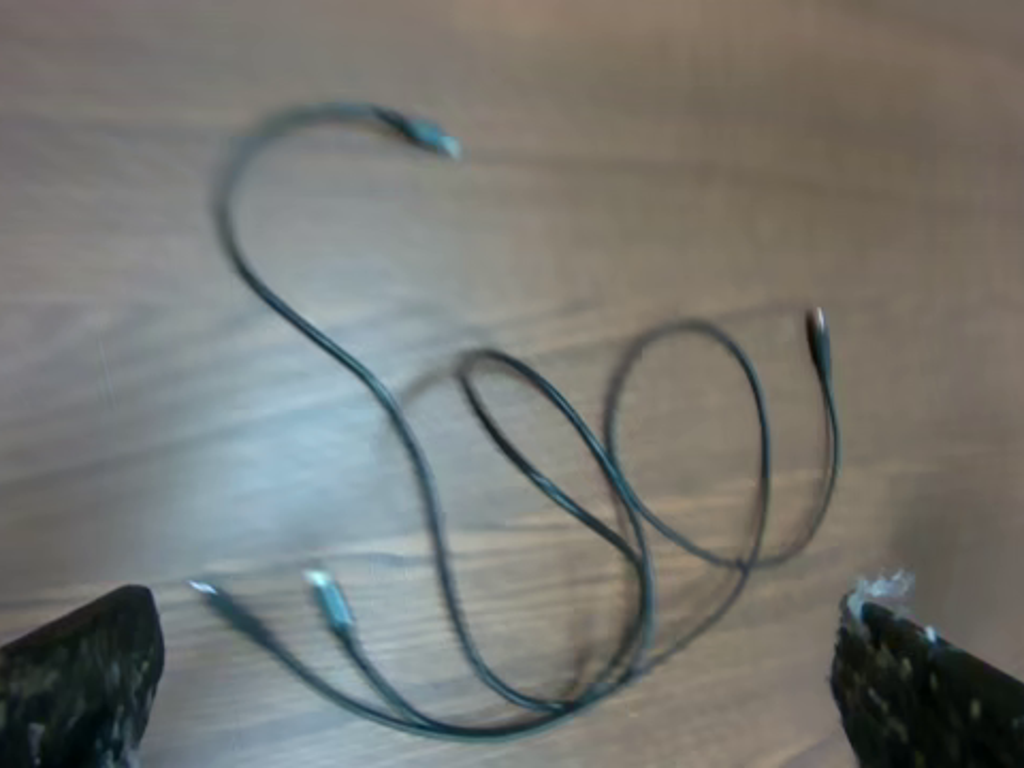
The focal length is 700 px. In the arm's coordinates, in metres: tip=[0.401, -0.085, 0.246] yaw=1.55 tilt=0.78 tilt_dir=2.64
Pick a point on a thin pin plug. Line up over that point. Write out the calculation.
Thin pin plug: pixel (331, 604)
Spot straight below the gripper: (276, 561)
Offset right in the picture ≈ 0.026 m
Offset up in the picture ≈ -0.020 m
Picture right, in the arm's axes = (cos(yaw), sin(yaw)) = (cos(1.55), sin(1.55)) = (0.021, 1.000)
Picture up, in the arm's axes = (-sin(yaw), cos(yaw)) = (-1.000, 0.021)
Move = offset right * picture right + offset up * picture up = 0.026 * (0.021, 1.000) + (-0.020) * (-1.000, 0.021) = (0.021, 0.026) m
New position = tip + move = (0.401, -0.085) + (0.021, 0.026) = (0.422, -0.059) m
Length of the move = sqrt(0.021^2 + 0.026^2) = 0.033 m
Lined up before the move (within 0.02 m)? 0.033 >= 0.02, so no
